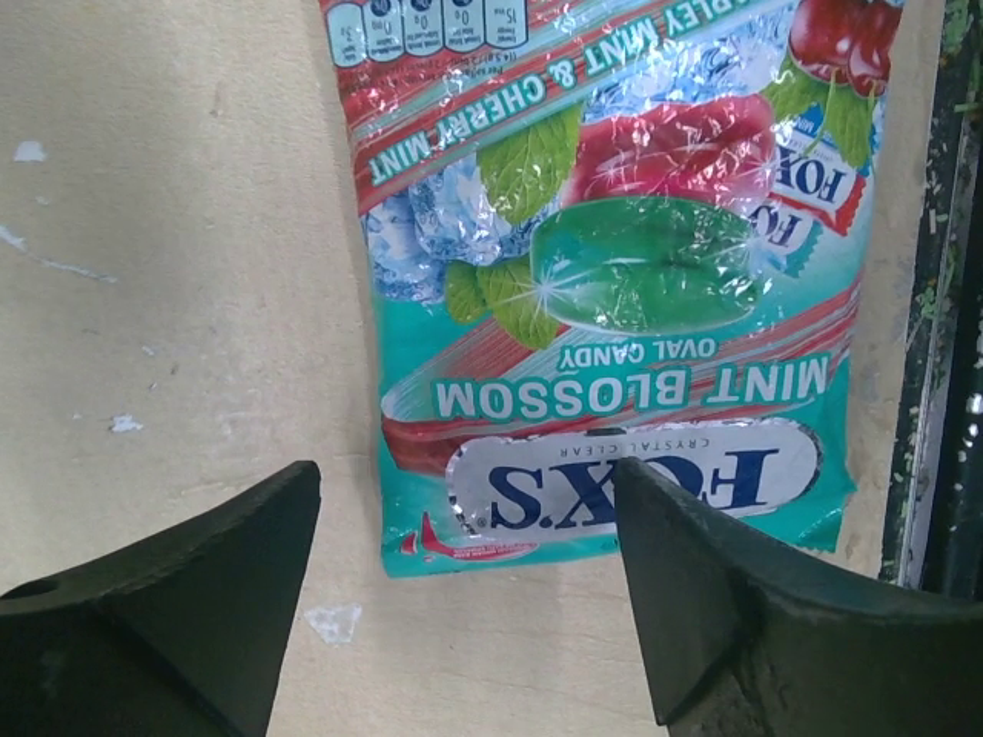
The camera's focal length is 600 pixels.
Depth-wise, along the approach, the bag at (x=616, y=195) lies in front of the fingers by 31 millimetres.
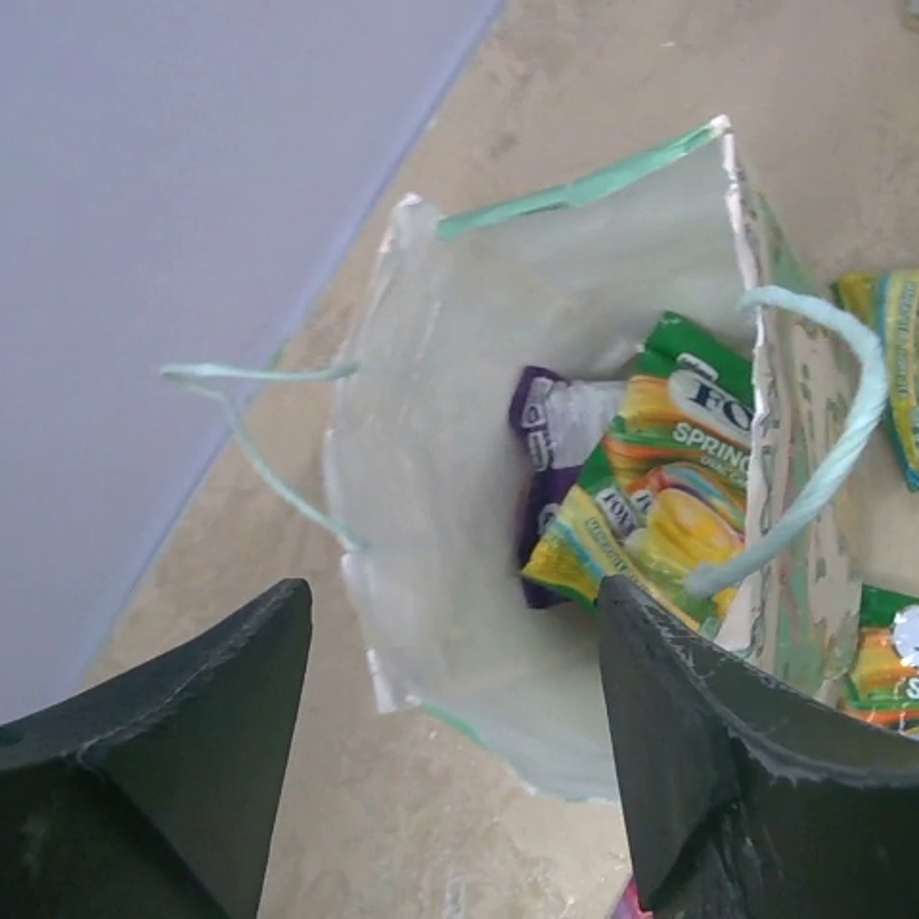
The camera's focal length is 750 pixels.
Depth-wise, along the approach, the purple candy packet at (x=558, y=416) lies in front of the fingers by 213 millimetres.
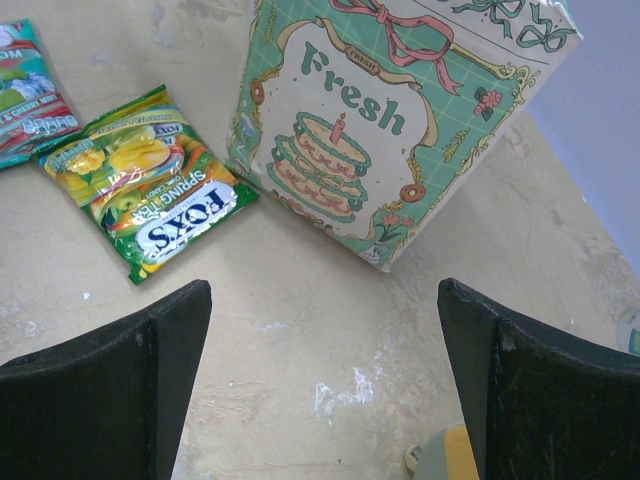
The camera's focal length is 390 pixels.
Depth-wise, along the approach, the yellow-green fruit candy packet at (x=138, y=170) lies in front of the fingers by 193 millimetres.
